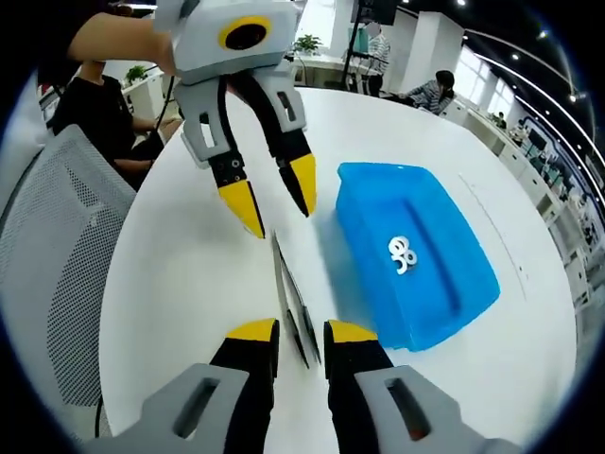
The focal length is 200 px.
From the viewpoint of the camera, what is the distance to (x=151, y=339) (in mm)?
112

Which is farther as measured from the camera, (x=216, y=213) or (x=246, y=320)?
(x=216, y=213)

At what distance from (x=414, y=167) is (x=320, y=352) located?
0.208 metres

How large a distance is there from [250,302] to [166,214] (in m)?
0.143

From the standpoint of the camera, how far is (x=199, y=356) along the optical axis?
0.114 meters

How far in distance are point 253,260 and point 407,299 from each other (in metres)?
0.143

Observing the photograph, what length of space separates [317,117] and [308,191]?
29.9 cm

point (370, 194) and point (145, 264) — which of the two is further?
point (370, 194)

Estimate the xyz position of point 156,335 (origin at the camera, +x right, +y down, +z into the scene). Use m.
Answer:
(-0.123, 0.087, 0.115)

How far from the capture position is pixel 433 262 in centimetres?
18.2

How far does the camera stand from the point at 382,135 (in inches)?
13.99

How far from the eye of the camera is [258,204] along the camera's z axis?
208 mm

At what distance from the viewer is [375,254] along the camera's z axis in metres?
0.138

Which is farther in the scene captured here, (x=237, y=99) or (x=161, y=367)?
(x=237, y=99)

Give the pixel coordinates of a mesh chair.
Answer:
(58,246)

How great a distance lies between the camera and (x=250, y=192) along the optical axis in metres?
0.129

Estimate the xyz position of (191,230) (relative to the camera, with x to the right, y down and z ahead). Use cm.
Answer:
(-11.4, 0.0, 18.0)

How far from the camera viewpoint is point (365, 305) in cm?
15.4
